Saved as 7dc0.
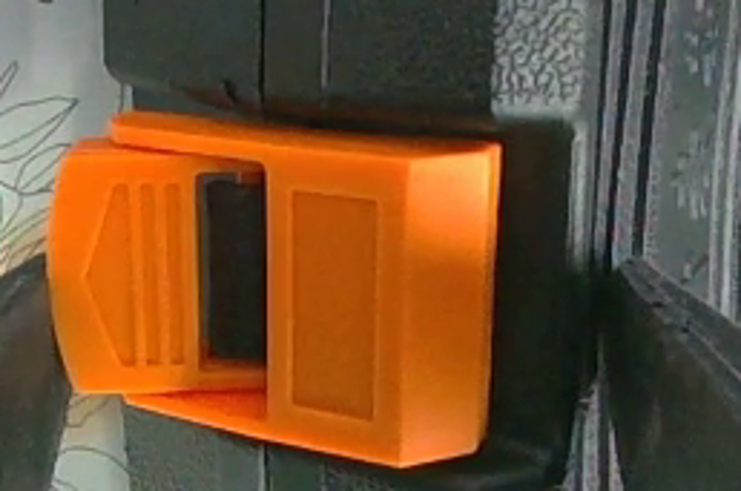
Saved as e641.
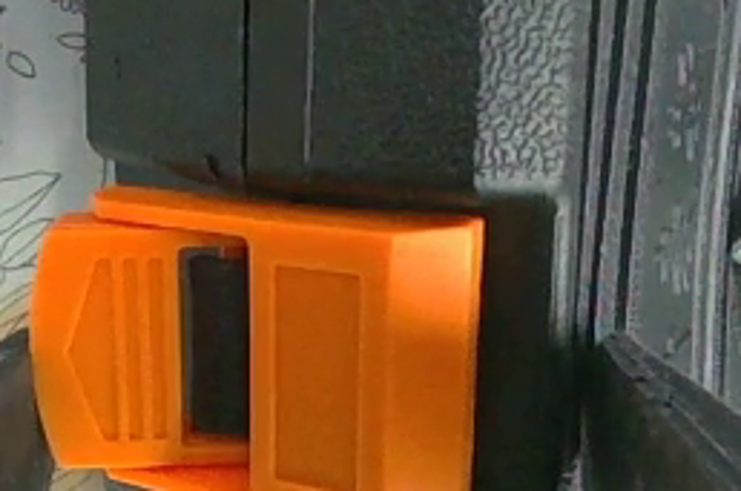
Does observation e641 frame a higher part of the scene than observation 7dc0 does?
yes
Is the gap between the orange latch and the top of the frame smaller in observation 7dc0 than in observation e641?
yes
